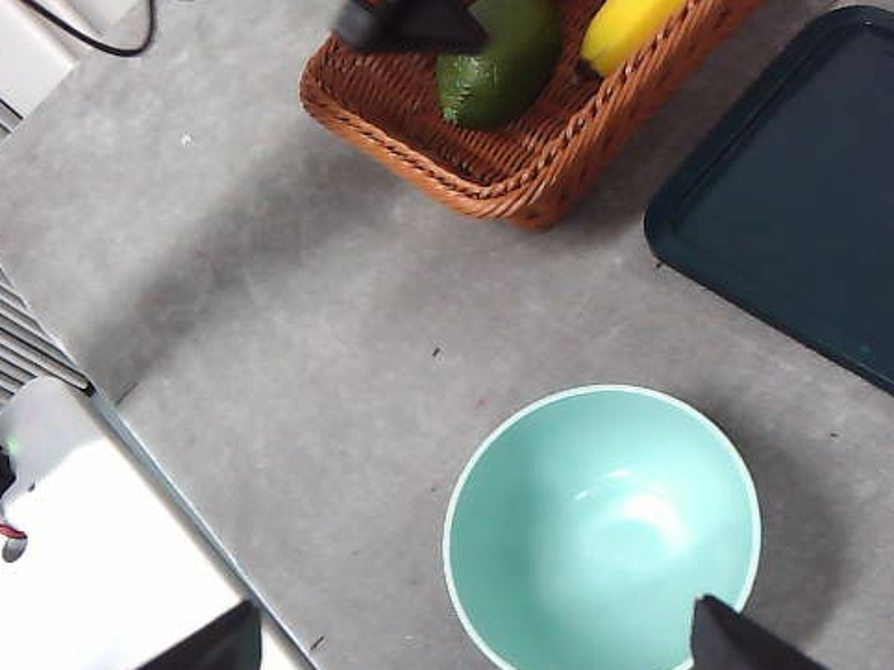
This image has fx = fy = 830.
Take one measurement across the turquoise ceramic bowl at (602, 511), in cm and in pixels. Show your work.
Physical size ≈ 11.9 cm
Edge pixels: (494, 662), (704, 416)
Apparent size = √((704 − 494)² + (662 − 416)²) = 323 px
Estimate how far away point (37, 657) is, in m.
0.464
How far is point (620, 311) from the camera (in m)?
0.407
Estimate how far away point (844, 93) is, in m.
0.403
